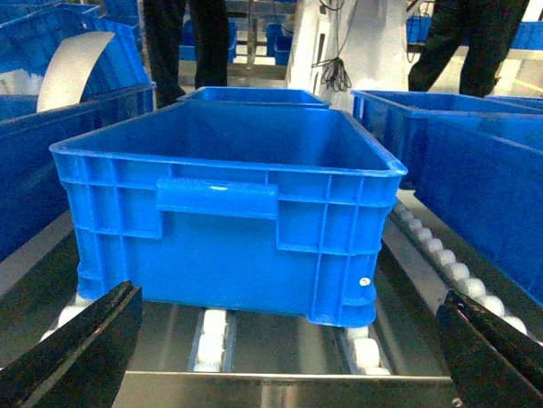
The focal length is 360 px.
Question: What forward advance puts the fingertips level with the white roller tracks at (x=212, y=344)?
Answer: 144 mm

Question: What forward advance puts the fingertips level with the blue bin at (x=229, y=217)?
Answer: 194 mm

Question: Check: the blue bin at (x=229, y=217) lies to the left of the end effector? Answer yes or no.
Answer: yes

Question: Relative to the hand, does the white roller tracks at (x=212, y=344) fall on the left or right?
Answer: left

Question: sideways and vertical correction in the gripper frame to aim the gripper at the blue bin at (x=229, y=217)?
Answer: left 37 mm, down 103 mm

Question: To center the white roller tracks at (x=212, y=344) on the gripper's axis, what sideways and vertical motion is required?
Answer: left 54 mm, down 209 mm

